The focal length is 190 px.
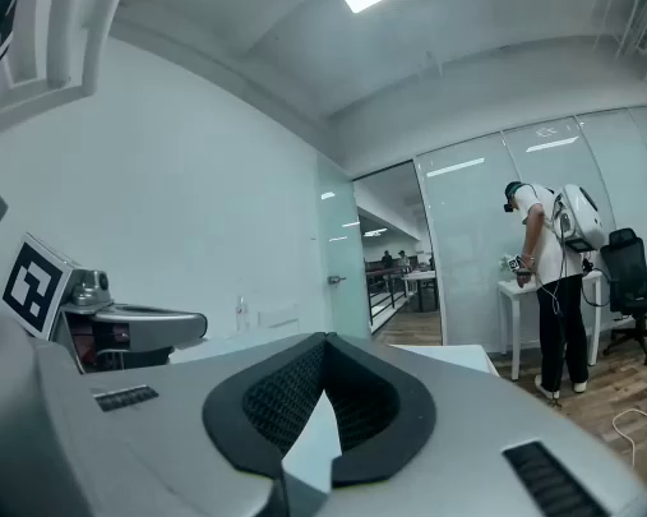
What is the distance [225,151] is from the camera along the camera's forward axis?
108.3cm

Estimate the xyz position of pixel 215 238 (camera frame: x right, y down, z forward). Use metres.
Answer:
(-0.615, -0.104, 1.012)

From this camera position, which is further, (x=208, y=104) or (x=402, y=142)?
(x=402, y=142)

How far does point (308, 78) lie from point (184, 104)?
161.9 centimetres

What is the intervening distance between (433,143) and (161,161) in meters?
2.48

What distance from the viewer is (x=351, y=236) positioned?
2170 millimetres

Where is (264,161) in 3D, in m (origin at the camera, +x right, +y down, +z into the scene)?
(-0.460, -0.739, 1.342)

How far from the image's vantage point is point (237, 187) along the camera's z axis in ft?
3.78

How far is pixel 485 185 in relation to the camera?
150.1 cm

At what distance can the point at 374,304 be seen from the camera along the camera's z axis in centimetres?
334.9

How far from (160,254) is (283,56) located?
2238mm

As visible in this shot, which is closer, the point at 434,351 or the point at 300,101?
the point at 434,351

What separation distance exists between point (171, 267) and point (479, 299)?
2.39 m

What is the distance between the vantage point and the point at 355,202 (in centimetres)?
235.7

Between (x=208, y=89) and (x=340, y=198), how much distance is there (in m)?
1.62

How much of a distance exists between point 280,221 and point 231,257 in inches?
18.62

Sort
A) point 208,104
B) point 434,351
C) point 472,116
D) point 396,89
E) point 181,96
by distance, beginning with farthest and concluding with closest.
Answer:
point 396,89 > point 472,116 > point 208,104 > point 181,96 > point 434,351

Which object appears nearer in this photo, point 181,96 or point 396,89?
point 181,96

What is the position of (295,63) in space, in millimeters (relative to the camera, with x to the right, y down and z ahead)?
(-326, -2122, 1486)

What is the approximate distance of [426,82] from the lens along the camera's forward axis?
66.67 inches

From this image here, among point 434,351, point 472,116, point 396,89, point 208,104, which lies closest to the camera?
point 434,351

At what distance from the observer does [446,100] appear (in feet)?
5.29

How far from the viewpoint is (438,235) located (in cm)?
181.3
